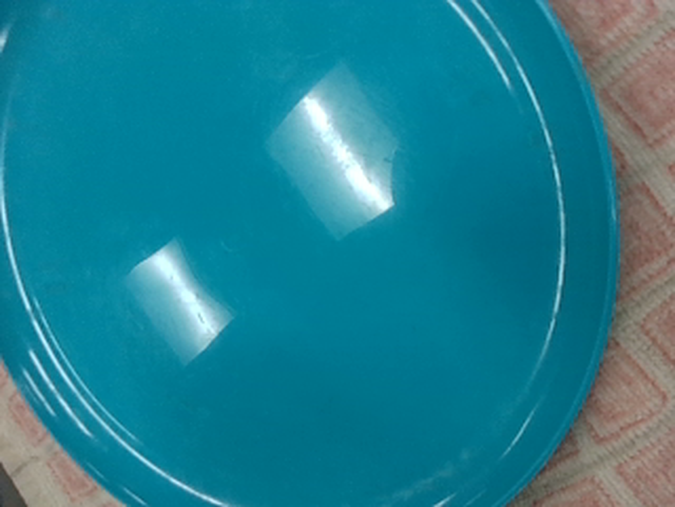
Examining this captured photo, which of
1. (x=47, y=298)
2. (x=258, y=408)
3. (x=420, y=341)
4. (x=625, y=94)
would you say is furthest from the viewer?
(x=47, y=298)

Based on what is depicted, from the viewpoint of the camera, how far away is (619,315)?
0.132m

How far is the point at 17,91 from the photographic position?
0.580ft

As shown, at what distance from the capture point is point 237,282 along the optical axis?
0.540 ft

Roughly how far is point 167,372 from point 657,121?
0.444ft

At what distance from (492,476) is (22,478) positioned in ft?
0.519

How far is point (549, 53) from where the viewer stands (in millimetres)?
121

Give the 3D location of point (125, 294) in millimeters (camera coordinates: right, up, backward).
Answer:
(-62, -12, -179)

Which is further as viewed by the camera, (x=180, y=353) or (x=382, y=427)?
(x=180, y=353)

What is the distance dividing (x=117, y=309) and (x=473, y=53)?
0.385ft

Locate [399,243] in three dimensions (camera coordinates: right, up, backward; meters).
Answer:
(0.012, 0.002, -0.146)

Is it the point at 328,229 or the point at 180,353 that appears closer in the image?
the point at 328,229

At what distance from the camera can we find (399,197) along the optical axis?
144 mm

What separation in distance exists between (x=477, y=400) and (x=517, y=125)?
60mm

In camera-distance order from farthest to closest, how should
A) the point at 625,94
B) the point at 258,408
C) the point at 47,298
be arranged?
the point at 47,298, the point at 258,408, the point at 625,94

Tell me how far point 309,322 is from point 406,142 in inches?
1.98

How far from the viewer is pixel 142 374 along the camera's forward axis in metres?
0.183

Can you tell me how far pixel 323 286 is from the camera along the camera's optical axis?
0.510 feet

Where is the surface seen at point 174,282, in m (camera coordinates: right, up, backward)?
(-0.046, -0.008, -0.172)

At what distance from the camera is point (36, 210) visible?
0.607 ft

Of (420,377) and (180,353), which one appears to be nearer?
(420,377)

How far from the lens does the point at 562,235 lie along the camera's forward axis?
0.131m

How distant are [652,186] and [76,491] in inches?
7.46
